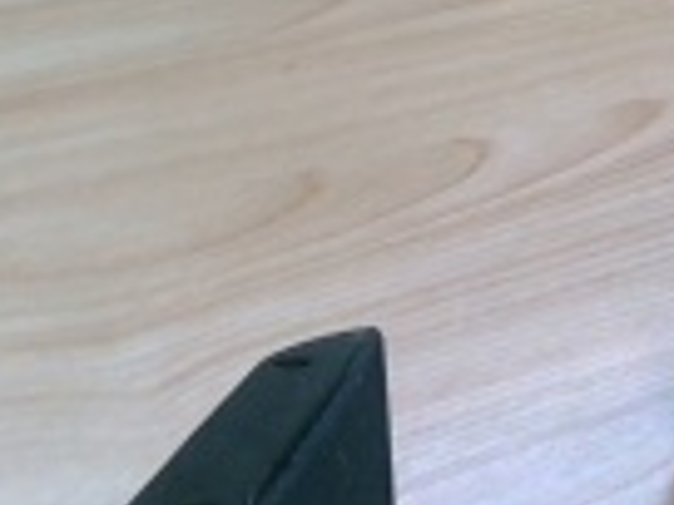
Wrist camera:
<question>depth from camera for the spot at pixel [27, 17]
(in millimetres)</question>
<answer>308 mm or so.</answer>
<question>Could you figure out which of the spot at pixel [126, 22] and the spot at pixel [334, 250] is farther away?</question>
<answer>It's the spot at pixel [126, 22].</answer>
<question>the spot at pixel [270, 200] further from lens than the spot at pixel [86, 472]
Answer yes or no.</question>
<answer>yes</answer>
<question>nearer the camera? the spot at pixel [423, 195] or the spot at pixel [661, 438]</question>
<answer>Pretty sure it's the spot at pixel [661, 438].</answer>
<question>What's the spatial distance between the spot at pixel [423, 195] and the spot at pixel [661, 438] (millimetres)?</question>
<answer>Around 84 mm, point to point.</answer>
